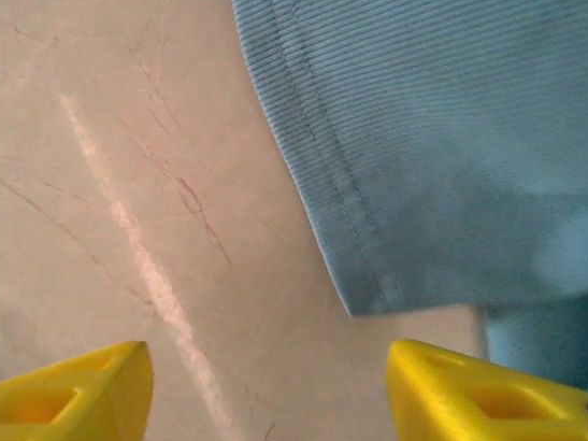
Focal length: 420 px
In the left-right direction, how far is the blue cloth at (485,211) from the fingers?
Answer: 6.1 centimetres right
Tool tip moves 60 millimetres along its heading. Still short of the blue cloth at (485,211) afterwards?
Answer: no
